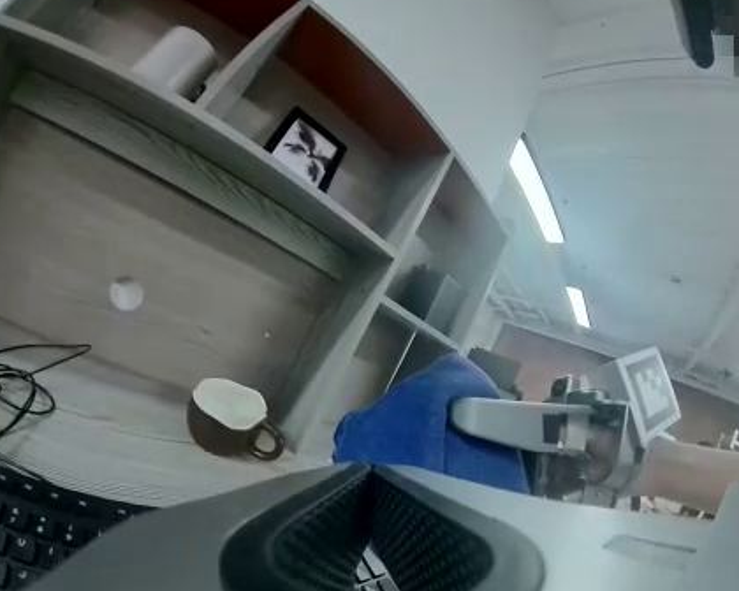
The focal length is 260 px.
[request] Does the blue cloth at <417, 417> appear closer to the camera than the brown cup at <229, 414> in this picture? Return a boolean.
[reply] true
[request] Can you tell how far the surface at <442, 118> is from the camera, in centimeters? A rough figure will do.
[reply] about 60 cm
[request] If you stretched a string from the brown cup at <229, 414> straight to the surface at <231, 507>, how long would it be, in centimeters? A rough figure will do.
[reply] about 26 cm
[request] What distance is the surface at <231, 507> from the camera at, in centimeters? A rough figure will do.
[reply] about 5 cm
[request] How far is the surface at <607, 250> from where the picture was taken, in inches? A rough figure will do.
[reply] about 94 in
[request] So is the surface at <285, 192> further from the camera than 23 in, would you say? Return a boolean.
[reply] false
